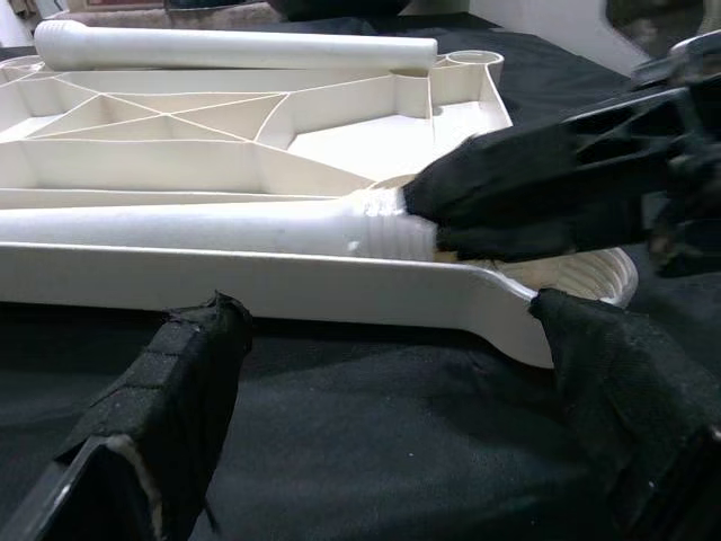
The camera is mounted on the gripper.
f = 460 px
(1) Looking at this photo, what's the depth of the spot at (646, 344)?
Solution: about 7.0 centimeters
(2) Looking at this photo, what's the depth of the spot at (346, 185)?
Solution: about 25.5 centimeters
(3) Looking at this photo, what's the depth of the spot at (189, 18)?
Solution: about 102.1 centimeters
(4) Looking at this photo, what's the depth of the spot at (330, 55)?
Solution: about 41.9 centimeters
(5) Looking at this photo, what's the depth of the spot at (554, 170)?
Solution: about 12.0 centimeters
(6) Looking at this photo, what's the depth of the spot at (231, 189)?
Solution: about 30.4 centimeters
